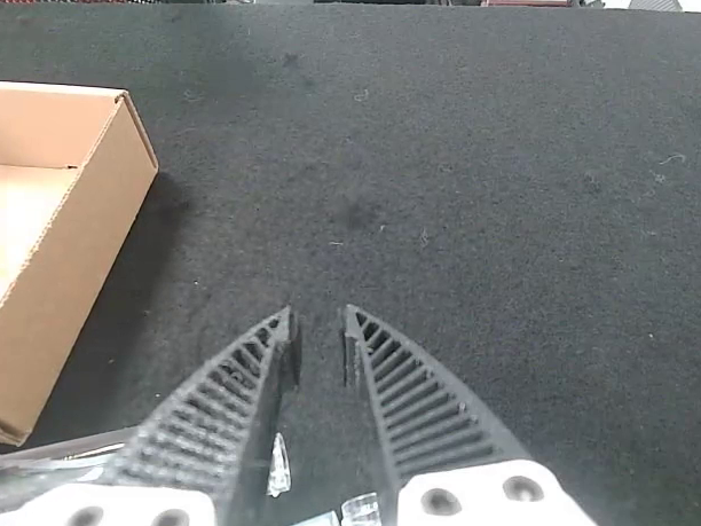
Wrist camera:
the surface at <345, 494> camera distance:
18.6 cm
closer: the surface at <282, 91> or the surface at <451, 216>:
The surface at <451, 216>
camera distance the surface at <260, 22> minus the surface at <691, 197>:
11.9 cm
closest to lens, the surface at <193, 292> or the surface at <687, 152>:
The surface at <193, 292>
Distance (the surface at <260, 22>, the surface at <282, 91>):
8.7 cm
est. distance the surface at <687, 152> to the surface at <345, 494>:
25.2 cm
